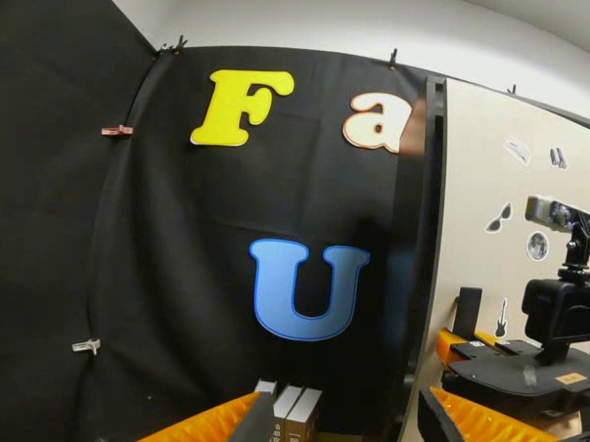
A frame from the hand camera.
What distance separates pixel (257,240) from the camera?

83.6 centimetres

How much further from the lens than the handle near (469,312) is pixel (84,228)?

41.4 centimetres

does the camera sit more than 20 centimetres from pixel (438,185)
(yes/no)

Yes

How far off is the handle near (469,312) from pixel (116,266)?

88.1 centimetres

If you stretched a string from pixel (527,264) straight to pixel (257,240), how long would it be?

64.6 centimetres

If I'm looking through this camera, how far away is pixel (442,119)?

43.2 centimetres

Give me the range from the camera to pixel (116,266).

80.4 centimetres

